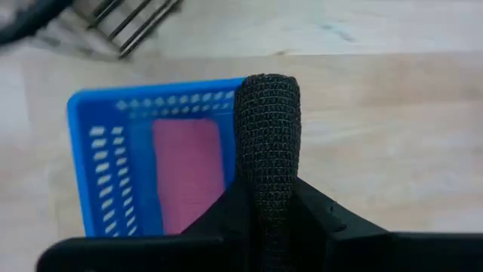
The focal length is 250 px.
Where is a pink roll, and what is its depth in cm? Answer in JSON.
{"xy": [186, 137], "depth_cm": 16.7}
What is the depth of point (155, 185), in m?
0.185
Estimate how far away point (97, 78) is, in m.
0.177
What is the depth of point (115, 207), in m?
0.153
